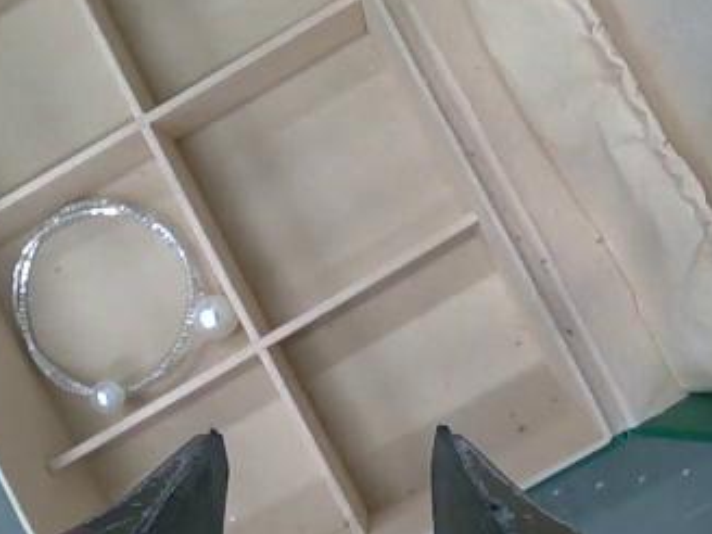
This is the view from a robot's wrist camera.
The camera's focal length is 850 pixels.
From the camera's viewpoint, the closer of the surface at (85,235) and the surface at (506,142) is the surface at (506,142).
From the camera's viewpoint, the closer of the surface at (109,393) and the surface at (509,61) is the surface at (509,61).
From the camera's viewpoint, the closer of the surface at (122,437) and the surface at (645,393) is the surface at (645,393).
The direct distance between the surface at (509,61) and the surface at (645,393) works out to 0.099 m.
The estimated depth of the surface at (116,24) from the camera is 0.304 m.
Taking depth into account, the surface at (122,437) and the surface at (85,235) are 0.073 m apart.
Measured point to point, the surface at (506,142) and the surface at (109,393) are 0.152 m apart.
